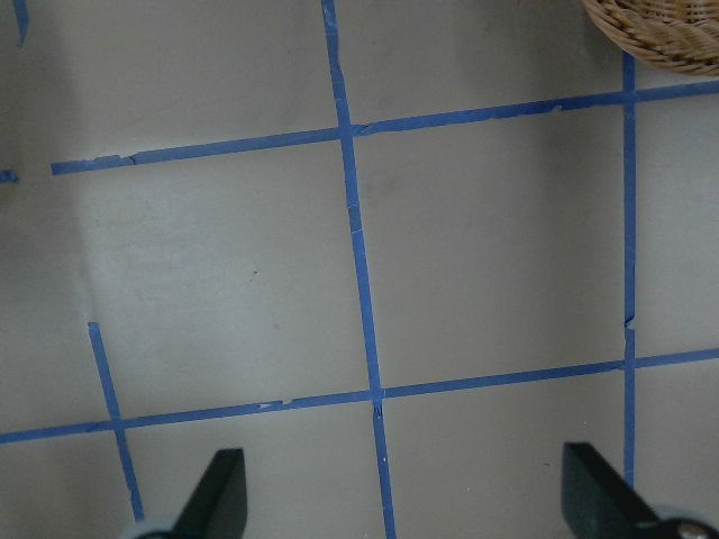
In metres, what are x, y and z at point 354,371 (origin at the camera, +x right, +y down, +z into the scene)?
(-0.011, 0.097, 0.481)

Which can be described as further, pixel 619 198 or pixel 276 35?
pixel 619 198

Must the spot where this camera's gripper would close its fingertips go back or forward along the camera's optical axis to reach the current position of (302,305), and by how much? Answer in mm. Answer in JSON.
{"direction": "forward", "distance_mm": 306}

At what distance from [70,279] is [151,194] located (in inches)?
4.22

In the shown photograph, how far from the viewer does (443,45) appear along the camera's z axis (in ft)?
1.371

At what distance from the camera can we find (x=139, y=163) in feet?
1.425

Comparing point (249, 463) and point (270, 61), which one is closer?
point (270, 61)

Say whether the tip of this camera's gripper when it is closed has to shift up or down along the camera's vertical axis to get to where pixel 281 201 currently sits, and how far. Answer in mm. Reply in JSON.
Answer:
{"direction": "up", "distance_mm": 115}

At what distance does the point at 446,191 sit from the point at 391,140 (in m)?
0.064

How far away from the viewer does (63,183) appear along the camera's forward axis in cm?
43.7

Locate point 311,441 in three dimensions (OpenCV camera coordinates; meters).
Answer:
(-0.052, 0.168, 0.497)

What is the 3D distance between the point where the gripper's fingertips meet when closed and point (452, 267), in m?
0.313

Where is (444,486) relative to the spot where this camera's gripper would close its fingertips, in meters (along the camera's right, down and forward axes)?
(0.066, 0.158, 0.351)

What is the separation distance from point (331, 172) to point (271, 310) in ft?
0.441

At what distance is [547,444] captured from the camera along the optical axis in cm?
50.2

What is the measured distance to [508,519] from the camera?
52.1 cm

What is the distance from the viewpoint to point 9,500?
1.659 feet

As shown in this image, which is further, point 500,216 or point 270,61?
point 500,216

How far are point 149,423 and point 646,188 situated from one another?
1.632ft

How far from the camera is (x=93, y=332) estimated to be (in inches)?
18.42

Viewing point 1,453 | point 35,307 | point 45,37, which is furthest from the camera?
point 1,453

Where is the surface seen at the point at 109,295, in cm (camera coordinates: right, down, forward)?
(-22.8, 2.7, 46.0)

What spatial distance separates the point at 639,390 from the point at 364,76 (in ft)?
1.255

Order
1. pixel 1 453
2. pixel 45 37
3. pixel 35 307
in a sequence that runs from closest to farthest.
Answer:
pixel 45 37, pixel 35 307, pixel 1 453

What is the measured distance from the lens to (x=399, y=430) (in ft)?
1.626

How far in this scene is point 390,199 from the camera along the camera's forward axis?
17.53 inches

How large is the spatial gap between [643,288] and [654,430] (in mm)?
147
